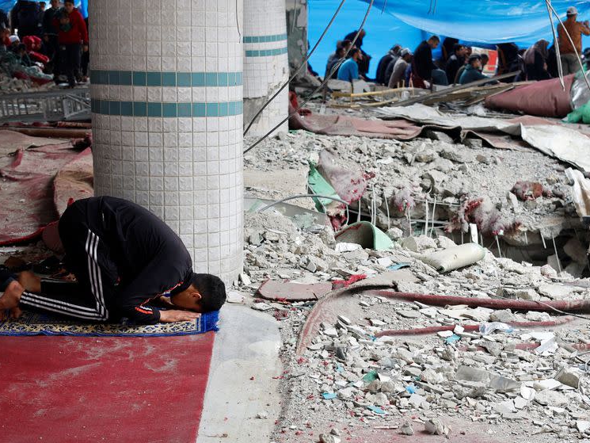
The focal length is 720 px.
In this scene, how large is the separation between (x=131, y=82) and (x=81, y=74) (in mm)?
13001

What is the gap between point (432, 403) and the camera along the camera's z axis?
136 inches

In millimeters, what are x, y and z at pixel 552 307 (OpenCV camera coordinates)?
(1699, 565, 4788)

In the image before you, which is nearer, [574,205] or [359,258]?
[359,258]

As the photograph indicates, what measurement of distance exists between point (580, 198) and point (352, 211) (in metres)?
2.46

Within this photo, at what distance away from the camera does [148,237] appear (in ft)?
13.7

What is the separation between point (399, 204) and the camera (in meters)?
8.08

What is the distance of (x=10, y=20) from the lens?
18876 mm

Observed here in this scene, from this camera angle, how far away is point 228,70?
4554 millimetres

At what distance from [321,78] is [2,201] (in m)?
11.0

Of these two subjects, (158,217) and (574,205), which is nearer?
(158,217)

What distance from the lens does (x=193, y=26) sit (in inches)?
172

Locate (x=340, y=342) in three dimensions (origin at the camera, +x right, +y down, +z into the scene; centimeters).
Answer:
(26, 69, 410)

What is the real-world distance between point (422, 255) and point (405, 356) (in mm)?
2042

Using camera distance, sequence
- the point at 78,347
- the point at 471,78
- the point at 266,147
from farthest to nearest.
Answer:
the point at 471,78, the point at 266,147, the point at 78,347

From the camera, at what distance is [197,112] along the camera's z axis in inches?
176

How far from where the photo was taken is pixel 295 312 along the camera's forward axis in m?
4.56

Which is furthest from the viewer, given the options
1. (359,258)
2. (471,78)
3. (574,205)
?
(471,78)

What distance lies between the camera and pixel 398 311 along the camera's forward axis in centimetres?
468

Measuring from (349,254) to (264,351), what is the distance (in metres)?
1.98

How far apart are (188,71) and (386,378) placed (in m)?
2.18

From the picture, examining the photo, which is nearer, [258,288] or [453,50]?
[258,288]

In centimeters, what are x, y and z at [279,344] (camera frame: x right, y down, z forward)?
(-9, 70, 412)
